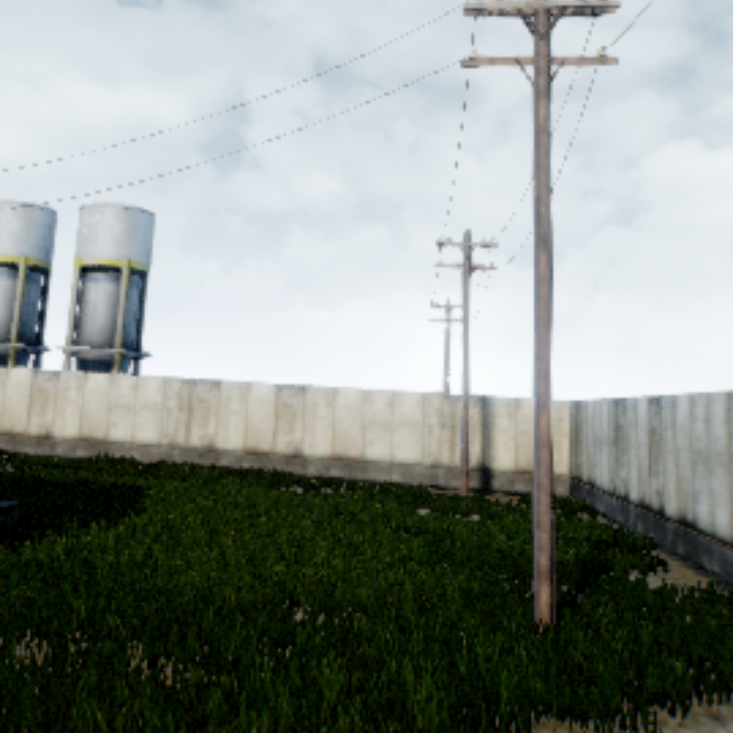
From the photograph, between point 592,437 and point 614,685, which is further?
point 592,437

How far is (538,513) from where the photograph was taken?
1306cm

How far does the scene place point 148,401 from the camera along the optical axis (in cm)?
3758

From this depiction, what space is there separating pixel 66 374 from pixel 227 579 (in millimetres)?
25847

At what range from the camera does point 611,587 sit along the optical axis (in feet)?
56.3

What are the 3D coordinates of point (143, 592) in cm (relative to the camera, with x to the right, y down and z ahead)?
(-319, 307, 1260)

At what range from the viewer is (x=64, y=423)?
3772 cm

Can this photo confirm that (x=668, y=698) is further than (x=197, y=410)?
No

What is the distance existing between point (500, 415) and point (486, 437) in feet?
3.39

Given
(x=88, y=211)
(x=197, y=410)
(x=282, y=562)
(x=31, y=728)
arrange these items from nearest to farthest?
1. (x=31, y=728)
2. (x=282, y=562)
3. (x=197, y=410)
4. (x=88, y=211)

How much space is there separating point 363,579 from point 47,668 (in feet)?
19.2

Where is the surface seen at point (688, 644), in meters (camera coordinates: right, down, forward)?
(4.06, 3.45, 12.74)

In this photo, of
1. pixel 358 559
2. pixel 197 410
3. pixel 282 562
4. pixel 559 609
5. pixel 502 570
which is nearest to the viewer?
pixel 559 609

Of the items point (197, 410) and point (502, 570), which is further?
point (197, 410)

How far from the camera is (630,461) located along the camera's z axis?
1053 inches

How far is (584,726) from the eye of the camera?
32.8 feet

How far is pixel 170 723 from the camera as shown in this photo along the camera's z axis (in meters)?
7.44

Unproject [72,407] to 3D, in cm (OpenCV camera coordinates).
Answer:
(-1300, 166, 3774)

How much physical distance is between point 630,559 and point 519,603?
6895 mm

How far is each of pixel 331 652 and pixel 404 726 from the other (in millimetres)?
2233

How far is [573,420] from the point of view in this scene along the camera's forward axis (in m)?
36.0

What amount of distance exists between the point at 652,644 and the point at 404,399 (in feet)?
80.2

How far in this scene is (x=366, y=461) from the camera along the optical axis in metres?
37.1
